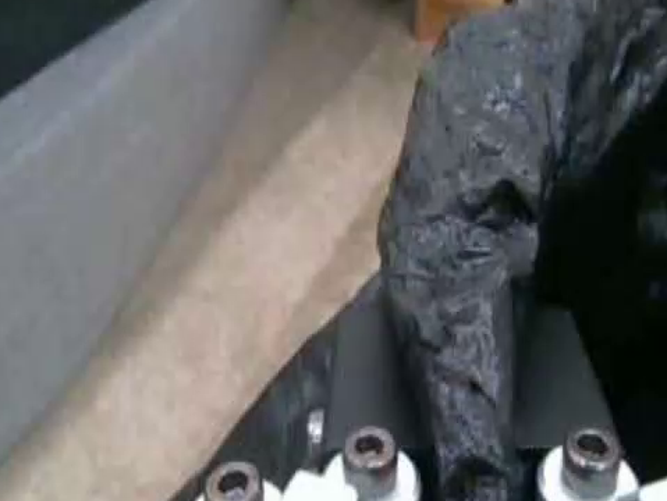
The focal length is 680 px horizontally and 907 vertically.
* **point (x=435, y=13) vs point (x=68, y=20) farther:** point (x=435, y=13)
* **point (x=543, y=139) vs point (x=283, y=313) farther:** point (x=283, y=313)
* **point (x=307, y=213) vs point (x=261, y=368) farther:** point (x=307, y=213)
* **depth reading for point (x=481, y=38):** 13 centimeters
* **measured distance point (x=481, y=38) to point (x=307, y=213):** 61 centimeters
